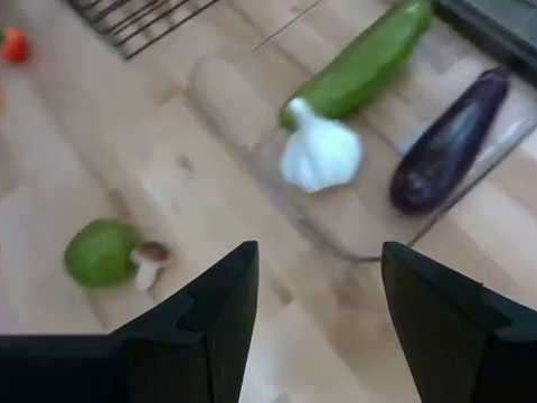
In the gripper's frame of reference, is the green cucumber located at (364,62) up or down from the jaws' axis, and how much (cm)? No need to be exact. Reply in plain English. Shift 6cm up to line up.
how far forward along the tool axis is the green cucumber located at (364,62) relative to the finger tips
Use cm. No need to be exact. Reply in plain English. Approx. 21cm.
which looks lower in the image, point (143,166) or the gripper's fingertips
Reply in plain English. The gripper's fingertips are lower in the image.
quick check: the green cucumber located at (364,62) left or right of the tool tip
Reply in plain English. Confirmed: right.
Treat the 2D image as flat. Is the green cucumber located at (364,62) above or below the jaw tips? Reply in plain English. In the 2D image, the green cucumber located at (364,62) is above the jaw tips.
